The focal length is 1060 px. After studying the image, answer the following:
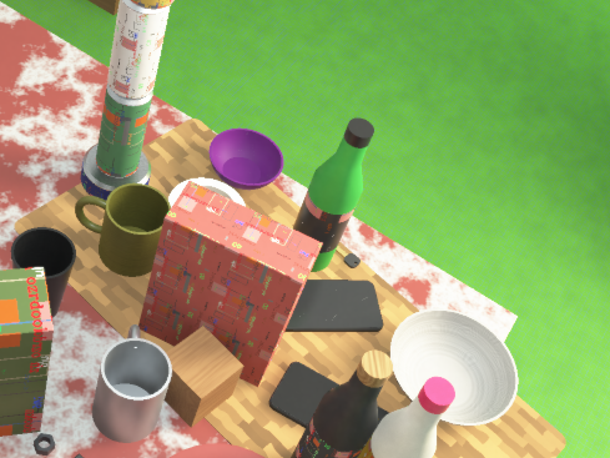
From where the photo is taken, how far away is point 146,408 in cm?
107.1

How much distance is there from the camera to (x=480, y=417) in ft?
4.033

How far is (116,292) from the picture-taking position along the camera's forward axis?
123.2 cm

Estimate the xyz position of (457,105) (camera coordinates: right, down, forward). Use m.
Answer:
(0.368, -0.299, 2.582)

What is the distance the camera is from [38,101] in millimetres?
1386

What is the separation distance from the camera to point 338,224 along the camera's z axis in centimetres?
125.4

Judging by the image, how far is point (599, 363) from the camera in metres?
2.193

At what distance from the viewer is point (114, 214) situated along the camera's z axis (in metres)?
1.255

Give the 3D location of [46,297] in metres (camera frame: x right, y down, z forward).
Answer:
(-0.238, 0.063, 0.974)

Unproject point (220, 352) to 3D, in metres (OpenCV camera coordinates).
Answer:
(-0.091, 0.133, 1.142)

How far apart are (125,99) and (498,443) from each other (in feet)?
1.909

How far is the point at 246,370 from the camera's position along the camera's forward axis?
3.891ft

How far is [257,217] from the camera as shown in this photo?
1.084 meters

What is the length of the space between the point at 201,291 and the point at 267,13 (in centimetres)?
162.0
